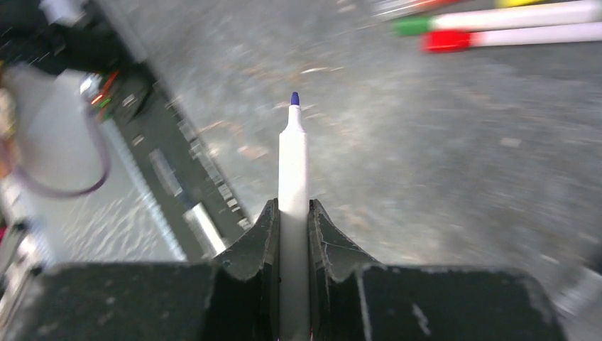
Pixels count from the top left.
Tell me the distance from the camera to the surface at x=180, y=101. (Unit: meters) 0.372 m
Checking: how far is the slim white-barrelled marker pen at x=293, y=157 from my camera right now, in meters? 0.130 m
Checking: how far is the surface at x=20, y=165 from my camera right now, in meters? 0.642 m
In this picture, how far from the camera is the surface at x=180, y=178, in meters? 0.380 m
